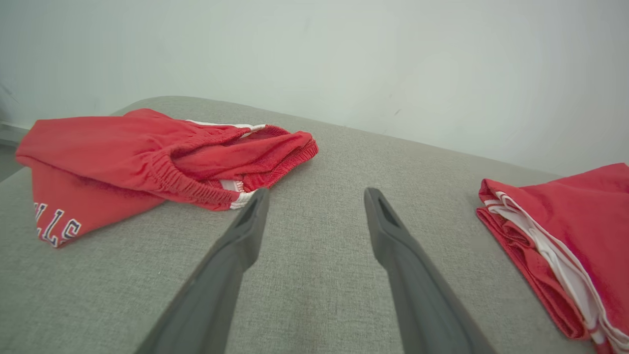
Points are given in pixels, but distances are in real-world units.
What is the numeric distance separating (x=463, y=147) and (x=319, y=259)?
608 millimetres

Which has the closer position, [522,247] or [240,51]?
[522,247]

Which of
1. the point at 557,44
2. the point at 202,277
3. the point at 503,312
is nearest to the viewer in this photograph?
the point at 202,277

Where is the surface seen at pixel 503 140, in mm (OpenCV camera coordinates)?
(503, -75, 617)

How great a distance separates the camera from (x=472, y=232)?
245mm

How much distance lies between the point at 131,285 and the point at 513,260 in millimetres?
318

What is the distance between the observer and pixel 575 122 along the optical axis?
0.579 m

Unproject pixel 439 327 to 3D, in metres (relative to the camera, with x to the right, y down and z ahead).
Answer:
(0.029, 0.036, 0.053)

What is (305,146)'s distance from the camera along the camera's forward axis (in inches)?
9.92

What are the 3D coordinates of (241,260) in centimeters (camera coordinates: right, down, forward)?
(-2.3, 3.0, 7.9)

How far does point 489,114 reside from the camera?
57.9 centimetres

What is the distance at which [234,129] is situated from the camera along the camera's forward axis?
10.87 inches

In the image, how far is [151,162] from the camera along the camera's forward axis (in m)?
0.174

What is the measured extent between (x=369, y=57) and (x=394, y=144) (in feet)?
0.773

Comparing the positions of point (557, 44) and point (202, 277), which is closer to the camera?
point (202, 277)

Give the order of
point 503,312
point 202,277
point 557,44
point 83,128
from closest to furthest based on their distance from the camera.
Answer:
point 202,277
point 503,312
point 83,128
point 557,44

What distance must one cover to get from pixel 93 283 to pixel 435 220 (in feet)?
0.944

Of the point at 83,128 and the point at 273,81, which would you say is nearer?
the point at 83,128

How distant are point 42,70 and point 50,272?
0.699 m

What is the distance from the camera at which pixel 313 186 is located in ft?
0.831

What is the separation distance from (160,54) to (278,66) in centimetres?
26.5

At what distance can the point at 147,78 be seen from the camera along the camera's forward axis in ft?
1.829

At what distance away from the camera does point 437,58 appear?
1.690 feet
